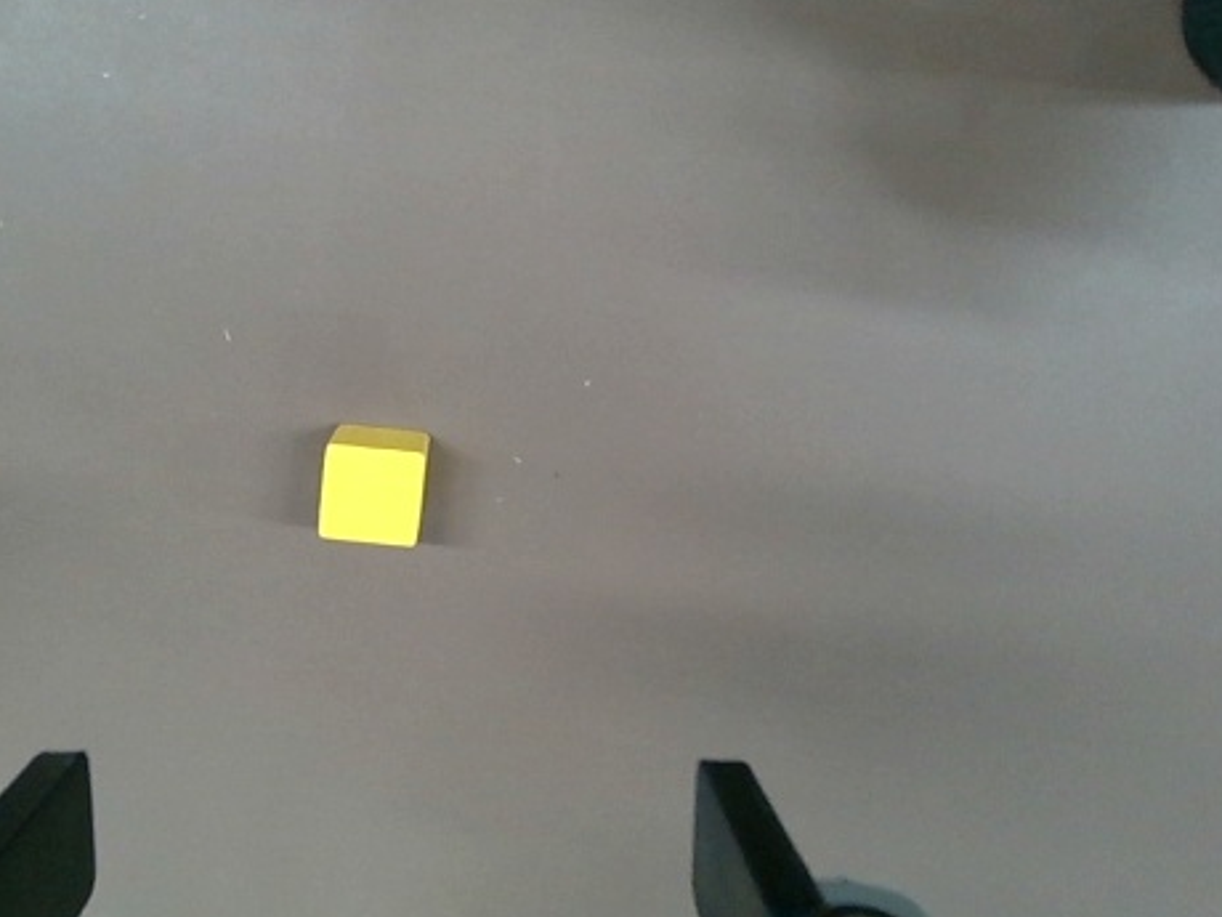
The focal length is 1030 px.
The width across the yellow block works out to 53 mm.
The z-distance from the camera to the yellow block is 514 mm.
